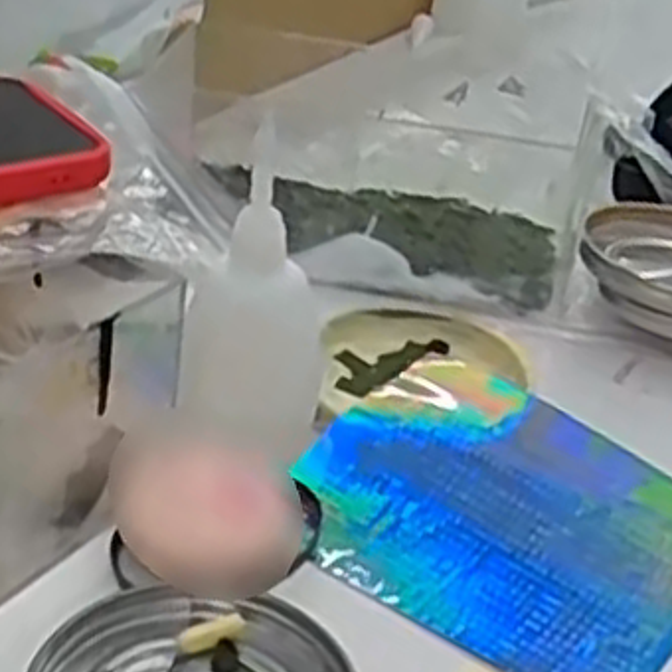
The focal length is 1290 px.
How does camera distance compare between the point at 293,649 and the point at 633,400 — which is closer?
the point at 293,649

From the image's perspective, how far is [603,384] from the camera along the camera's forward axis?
47.0cm

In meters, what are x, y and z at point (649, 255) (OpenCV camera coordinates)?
(0.126, -0.032, 0.523)

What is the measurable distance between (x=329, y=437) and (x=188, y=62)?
214 millimetres

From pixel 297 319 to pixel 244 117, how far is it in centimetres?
21.9

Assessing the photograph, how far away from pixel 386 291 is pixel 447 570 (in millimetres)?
161

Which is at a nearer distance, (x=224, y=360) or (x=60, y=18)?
(x=224, y=360)

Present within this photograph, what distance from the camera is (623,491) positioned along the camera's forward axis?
40.5 centimetres

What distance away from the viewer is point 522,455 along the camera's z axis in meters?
0.41

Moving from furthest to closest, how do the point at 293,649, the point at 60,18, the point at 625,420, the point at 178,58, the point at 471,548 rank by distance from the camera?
the point at 178,58
the point at 60,18
the point at 625,420
the point at 471,548
the point at 293,649

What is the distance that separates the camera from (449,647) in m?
0.35

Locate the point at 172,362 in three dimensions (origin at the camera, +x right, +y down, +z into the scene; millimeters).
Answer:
(-48, 8, 380)

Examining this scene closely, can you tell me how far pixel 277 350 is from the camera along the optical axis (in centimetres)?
39.6

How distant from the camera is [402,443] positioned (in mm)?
412

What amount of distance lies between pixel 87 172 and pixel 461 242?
0.626 feet

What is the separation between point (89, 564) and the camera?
360 millimetres

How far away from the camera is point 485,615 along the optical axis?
36.1 cm

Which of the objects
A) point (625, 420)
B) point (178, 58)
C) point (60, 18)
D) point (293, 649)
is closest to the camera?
point (293, 649)

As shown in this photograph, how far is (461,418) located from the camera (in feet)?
1.39

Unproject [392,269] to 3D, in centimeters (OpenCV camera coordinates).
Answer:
(2.2, -2.6, 50.5)

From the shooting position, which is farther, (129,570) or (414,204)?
(414,204)

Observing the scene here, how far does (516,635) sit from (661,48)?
73.9cm

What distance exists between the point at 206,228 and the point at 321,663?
0.15 m
